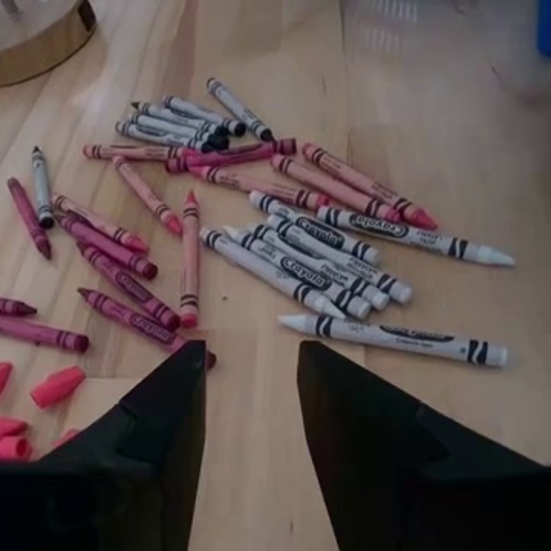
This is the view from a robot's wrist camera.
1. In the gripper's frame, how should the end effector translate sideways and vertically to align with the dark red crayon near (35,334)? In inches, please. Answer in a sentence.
The alignment correction needed for the dark red crayon near (35,334) in the end effector's frame is 4.0 inches to the left and 2.3 inches down.
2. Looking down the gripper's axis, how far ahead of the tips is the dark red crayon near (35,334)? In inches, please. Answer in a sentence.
Along the tool axis, the dark red crayon near (35,334) sits beyond the tool tip by 5.3 inches.
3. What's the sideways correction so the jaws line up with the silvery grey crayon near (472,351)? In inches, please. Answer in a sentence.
In the left-right direction, the silvery grey crayon near (472,351) is displaced from the claw by 3.7 inches to the right.
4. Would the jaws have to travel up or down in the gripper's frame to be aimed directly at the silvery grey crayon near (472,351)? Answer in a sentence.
In the tool frame, pointing straight at the silvery grey crayon near (472,351) requires the gripper to move down.
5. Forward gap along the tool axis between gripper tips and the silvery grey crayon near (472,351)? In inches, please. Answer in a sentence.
In the pointing direction, the distance still to close between the jaws and the silvery grey crayon near (472,351) is 3.1 inches.
